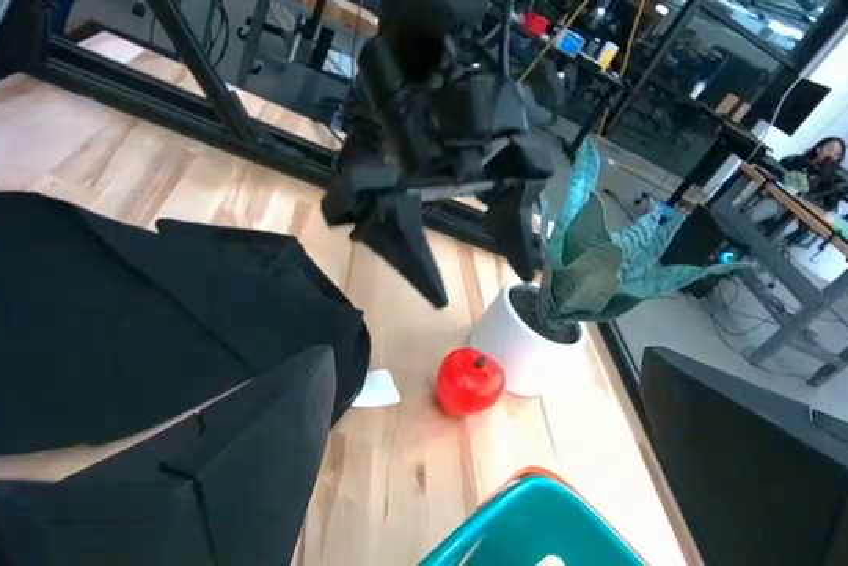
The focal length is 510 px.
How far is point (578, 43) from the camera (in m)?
3.858
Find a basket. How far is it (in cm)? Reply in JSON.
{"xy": [544, 527], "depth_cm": 32.0}
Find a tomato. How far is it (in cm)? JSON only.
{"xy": [468, 382], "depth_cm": 41.8}
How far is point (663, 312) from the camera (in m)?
2.971
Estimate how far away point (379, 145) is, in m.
0.603
